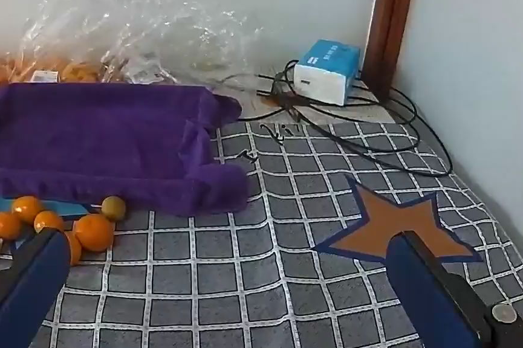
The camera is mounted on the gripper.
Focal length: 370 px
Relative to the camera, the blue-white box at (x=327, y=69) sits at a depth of 57.7 centimeters.
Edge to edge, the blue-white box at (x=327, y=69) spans 9.5 centimeters.
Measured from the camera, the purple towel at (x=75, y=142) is 47.6 centimeters away.
